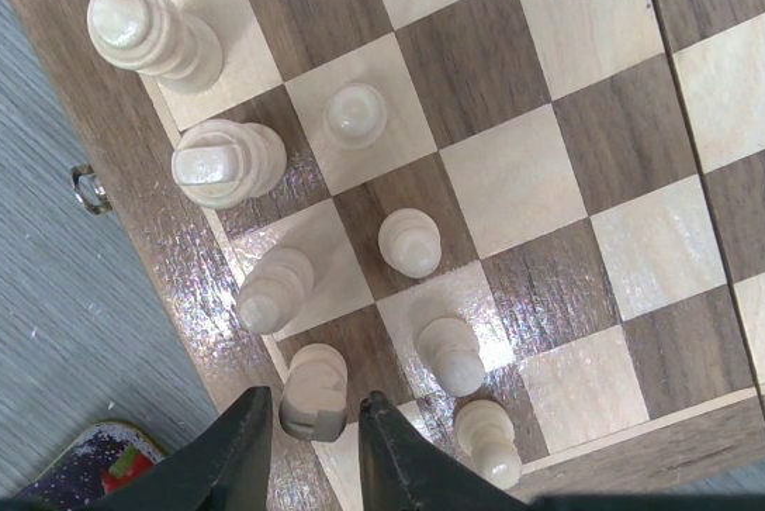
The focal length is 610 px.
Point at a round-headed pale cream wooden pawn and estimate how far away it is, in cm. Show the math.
Pixel: (481, 418)
Edges: (467, 452), (512, 438)
Apparent size = sqrt((512 - 467)^2 + (452 - 438)^2) = 47 px
Physical size ≈ 1.2 cm
Depth = focal length * physical size / apparent size = 610 * 1.2 / 47 = 15.6 cm
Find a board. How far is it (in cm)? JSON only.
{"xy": [639, 123], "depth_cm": 15.0}
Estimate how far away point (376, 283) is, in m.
0.166
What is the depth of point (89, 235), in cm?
19.1
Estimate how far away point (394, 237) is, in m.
0.153
